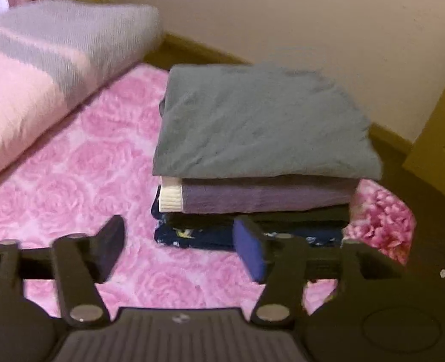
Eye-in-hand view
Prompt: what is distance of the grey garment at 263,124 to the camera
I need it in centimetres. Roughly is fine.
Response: Close to 45 cm.

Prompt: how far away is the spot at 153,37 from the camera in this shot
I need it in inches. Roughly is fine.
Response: Roughly 33 in.

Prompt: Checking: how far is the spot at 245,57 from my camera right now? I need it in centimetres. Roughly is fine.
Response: 167 cm or so.

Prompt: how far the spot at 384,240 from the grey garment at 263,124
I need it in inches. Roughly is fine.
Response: ~14 in

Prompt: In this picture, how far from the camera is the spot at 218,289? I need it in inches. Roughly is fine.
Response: Its depth is about 21 in.

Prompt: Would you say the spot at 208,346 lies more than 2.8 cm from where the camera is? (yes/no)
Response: Yes

